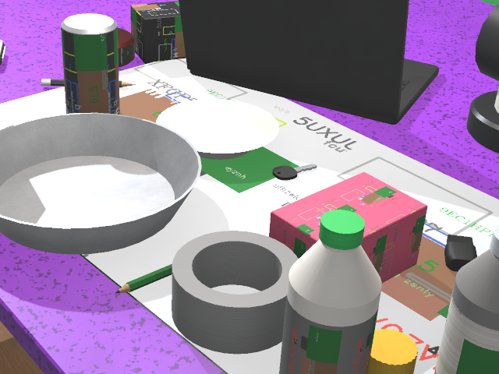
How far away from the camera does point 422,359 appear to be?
0.677 meters

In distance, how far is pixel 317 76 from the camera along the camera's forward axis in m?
1.063

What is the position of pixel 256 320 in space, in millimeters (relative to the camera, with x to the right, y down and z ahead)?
(6, 106, 656)

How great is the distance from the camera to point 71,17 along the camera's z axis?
3.228 feet

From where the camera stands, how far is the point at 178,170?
34.88 inches

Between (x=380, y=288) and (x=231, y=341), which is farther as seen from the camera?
(x=231, y=341)

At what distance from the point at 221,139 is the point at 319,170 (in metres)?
0.127

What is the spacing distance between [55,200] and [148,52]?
1.316 feet

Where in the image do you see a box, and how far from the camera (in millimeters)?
[157,31], 1179 millimeters

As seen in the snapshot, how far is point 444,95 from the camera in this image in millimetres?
1156

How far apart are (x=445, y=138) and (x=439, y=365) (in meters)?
0.463

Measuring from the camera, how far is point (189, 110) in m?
1.024

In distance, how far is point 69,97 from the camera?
1.000 m

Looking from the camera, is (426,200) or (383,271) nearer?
(383,271)

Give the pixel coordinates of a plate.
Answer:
(221,126)

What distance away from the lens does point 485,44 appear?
1001 millimetres

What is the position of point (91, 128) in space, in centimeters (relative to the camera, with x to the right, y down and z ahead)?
(-17.9, -6.7, 93.7)

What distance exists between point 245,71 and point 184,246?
0.454 meters

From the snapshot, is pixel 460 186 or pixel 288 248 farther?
pixel 460 186
